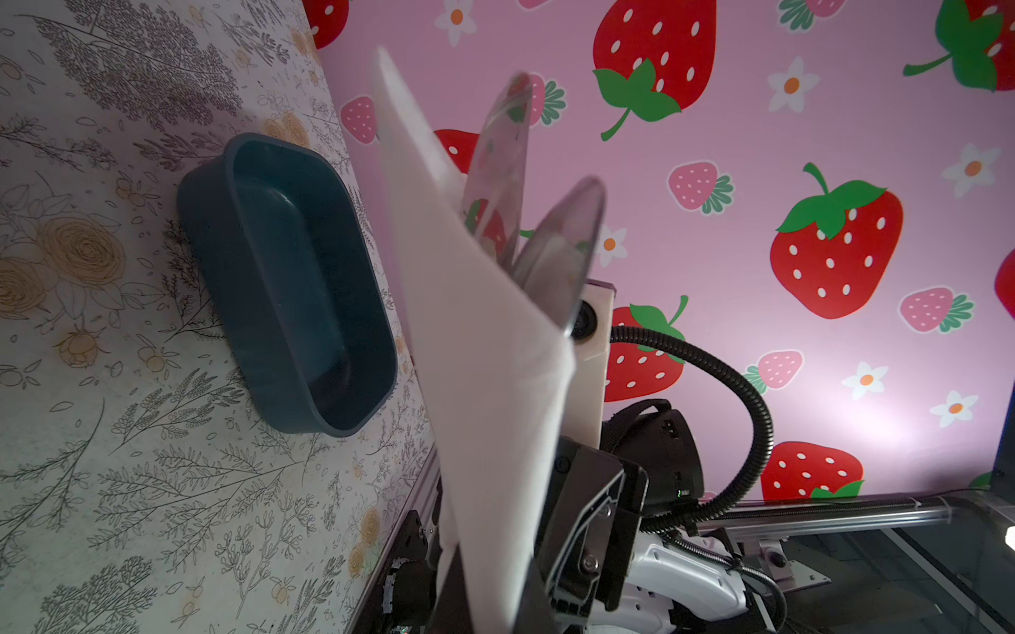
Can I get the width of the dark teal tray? 0.161 m.
